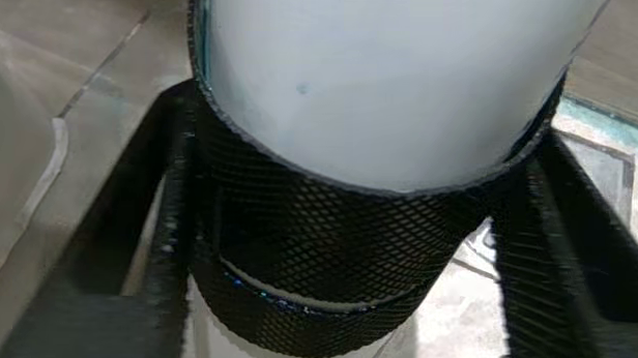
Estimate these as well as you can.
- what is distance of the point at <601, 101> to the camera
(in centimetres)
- About 37.4 cm.
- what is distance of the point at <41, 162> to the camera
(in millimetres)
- About 290 mm.
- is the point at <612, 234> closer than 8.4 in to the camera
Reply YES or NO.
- YES.
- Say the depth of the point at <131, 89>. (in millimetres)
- About 336 mm.
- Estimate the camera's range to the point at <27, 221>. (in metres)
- About 0.282 m.
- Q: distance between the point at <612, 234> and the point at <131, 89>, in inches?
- About 11.2 in.
